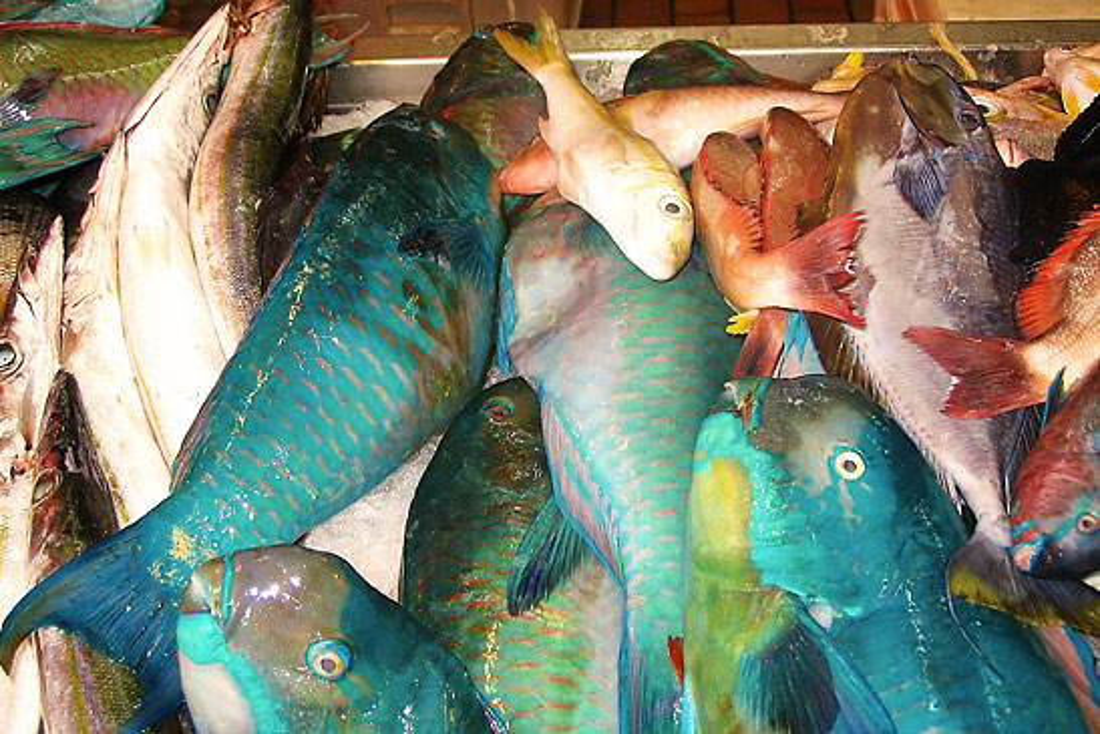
Q: Looking at this photo, what's the depth of the red fish at (743, 240), in cm?
A: About 98.4 centimetres
